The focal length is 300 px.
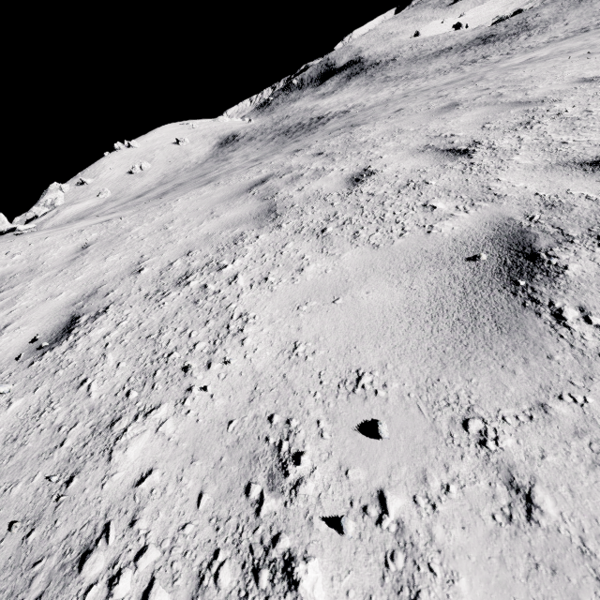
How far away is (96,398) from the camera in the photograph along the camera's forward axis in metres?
1.58

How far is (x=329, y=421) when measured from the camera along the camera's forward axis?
1108 mm

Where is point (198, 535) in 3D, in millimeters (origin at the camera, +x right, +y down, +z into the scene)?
(-312, 723, 920)

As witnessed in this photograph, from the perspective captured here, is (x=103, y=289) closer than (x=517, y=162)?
No

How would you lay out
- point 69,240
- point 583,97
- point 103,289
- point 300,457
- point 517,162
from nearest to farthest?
point 300,457 < point 517,162 < point 103,289 < point 583,97 < point 69,240

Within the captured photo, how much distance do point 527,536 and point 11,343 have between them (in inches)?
135

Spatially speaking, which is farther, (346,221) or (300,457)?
(346,221)

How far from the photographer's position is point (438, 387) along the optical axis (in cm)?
110

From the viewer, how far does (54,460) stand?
52.1 inches

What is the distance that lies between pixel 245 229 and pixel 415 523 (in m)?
2.86

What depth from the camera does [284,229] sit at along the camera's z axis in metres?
2.85

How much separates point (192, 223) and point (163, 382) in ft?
9.42

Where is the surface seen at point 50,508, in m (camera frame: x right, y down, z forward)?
(-0.95, 0.79, 1.14)

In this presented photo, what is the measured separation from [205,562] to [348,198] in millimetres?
2944

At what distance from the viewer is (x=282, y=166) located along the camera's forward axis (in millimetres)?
5477

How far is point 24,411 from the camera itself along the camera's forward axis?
1.68 meters

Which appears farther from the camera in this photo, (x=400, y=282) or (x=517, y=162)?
(x=517, y=162)

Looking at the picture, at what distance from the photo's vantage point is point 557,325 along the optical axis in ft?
3.84

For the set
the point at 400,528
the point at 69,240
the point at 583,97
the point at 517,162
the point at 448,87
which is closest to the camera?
the point at 400,528

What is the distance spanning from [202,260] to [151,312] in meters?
0.76

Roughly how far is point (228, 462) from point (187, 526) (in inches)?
8.3

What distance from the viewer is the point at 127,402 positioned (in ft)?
4.90

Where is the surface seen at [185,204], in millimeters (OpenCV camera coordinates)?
(-1932, -1601, 5047)
